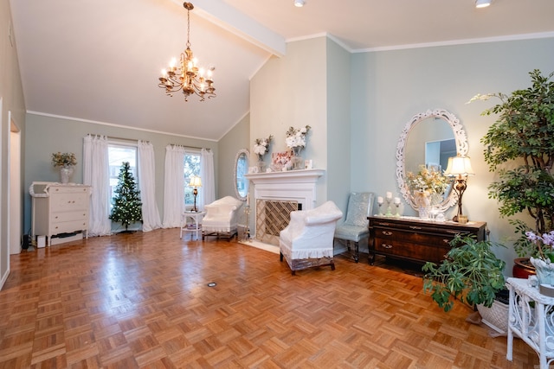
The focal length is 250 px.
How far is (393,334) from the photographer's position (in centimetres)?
201

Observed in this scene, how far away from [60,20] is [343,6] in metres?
4.06

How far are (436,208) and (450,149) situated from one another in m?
0.87

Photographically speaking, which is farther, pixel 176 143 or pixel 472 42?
pixel 176 143

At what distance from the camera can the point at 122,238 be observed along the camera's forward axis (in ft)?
18.4

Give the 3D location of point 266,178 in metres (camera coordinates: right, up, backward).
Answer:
(-0.22, 0.12, -5.05)

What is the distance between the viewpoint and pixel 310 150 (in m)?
4.38

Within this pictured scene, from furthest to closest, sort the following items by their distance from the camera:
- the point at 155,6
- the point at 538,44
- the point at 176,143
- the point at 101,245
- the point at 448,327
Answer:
the point at 176,143
the point at 101,245
the point at 155,6
the point at 538,44
the point at 448,327

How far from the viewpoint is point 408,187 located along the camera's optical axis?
3.97 m

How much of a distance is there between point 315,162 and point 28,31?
4775 millimetres

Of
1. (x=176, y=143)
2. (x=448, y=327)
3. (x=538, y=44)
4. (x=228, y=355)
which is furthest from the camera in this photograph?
(x=176, y=143)

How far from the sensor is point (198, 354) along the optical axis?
69.3 inches

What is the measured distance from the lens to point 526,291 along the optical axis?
61.4 inches

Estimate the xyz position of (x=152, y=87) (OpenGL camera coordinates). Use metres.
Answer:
(-2.66, 2.07, -5.41)

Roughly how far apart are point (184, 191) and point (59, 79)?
3795mm

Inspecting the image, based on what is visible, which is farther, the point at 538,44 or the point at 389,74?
the point at 389,74

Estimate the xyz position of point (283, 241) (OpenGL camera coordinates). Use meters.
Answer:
(0.09, -0.83, -3.68)

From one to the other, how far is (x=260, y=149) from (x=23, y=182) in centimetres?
483

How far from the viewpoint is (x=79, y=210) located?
17.7ft

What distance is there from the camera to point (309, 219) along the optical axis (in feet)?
10.9

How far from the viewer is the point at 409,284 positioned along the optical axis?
9.89 feet

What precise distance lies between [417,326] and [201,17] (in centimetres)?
484

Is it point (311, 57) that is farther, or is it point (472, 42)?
point (311, 57)
